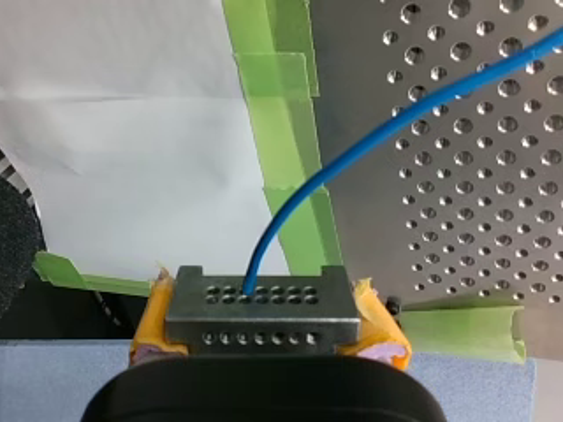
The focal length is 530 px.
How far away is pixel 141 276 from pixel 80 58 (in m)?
0.22

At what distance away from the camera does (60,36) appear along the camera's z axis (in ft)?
1.07

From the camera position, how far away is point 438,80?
258 millimetres

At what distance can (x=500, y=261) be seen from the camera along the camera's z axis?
1.075 ft

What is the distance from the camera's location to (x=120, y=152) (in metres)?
0.38

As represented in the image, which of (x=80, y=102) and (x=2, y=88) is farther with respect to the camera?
(x=2, y=88)

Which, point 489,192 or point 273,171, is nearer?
point 489,192

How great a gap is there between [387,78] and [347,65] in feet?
0.07

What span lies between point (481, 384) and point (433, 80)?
0.28m

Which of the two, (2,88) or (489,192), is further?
(2,88)

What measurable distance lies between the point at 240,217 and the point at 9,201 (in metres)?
0.24

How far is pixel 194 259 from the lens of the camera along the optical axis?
17.09 inches

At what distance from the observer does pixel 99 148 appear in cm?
38.9

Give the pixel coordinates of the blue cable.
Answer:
(405,113)

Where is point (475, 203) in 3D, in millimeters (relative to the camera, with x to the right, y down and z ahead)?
(108, -4, 302)

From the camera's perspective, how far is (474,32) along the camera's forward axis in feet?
0.78

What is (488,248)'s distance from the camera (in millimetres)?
324

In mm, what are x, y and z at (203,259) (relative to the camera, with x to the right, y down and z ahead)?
(-64, 40, 429)

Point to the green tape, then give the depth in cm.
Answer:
[291, 176], 33.0 cm
